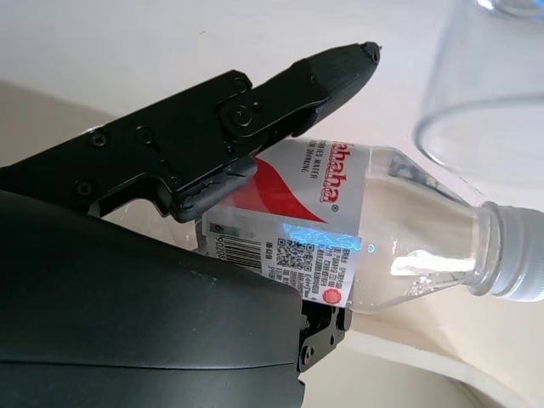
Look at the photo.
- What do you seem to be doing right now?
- I seem to be gripping or picking up a clear plastic water bottle.
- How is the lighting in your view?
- The scene is fairly bright, with shiny reflections on the clear plastic and softer shadows on the pale background.
- How long would a straight line from the spot at pixel 195,172 to the bottle at 340,229 be? Reply in plain English.
- It's about 4.2cm.
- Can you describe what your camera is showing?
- A black gripper is around a clear plastic bottle with a white cap and a red-and-white label, with a clear see-through object at the top right and pale surfaces behind.
